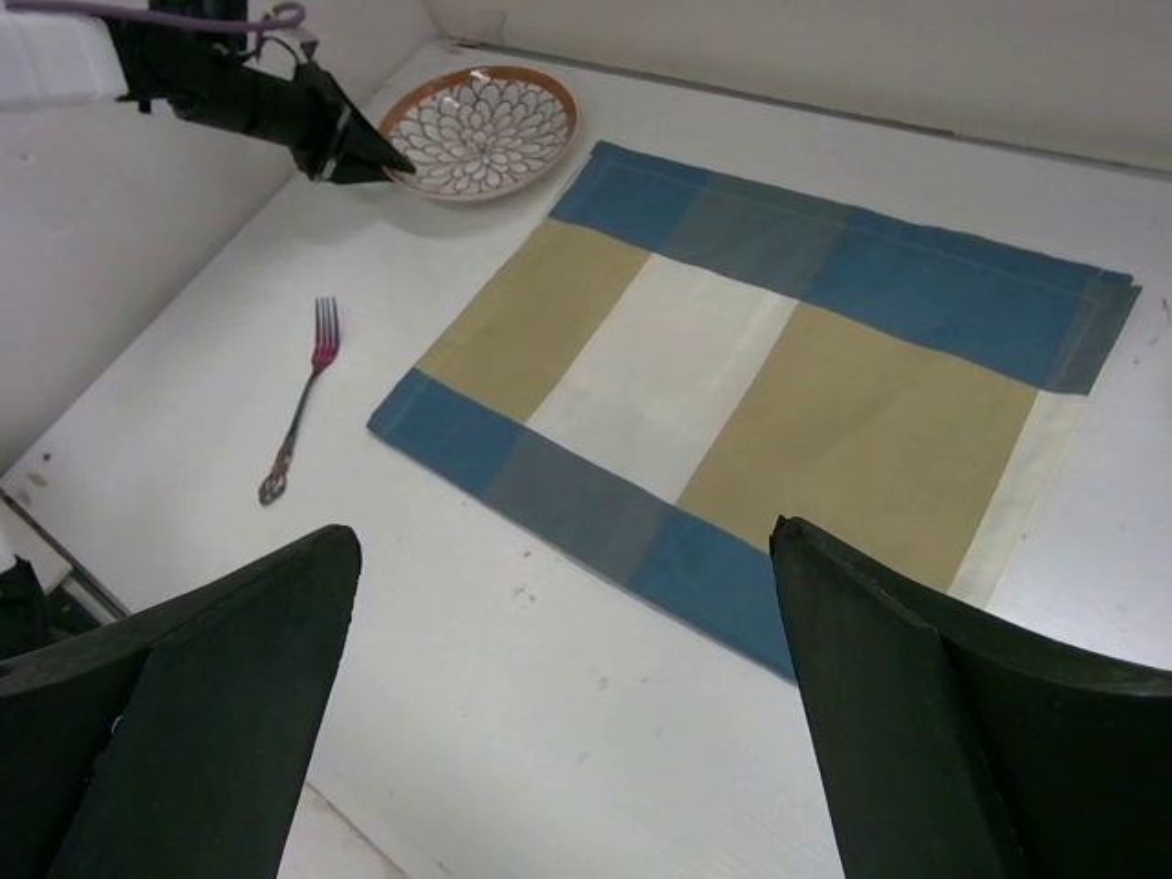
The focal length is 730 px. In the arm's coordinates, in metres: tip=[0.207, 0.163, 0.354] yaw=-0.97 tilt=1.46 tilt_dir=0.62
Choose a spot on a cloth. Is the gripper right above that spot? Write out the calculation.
Cloth: pixel (705, 356)
Where the gripper would land: (721, 781)
Error right in the picture ≈ 0.022 m, ignoring height (the point only appears left of the landing spot because of the viewpoint)
Error up in the picture ≈ 0.296 m
Picture right, in the arm's axes = (cos(yaw), sin(yaw)) = (cos(-0.97), sin(-0.97)) = (0.565, -0.825)
Picture up, in the arm's axes = (-sin(yaw), cos(yaw)) = (0.825, 0.565)
Move = error right × picture right + error up × picture up = 0.022 × (0.565, -0.825) + 0.296 × (0.825, 0.565) = (0.257, 0.149) m
New position = tip + move = (0.207, 0.163) + (0.257, 0.149) = (0.464, 0.312) m
Distance to move = √(0.257² + 0.149²) = 0.297 m
Lined up (within 0.02 m)? 0.297 ≥ 0.02, so no
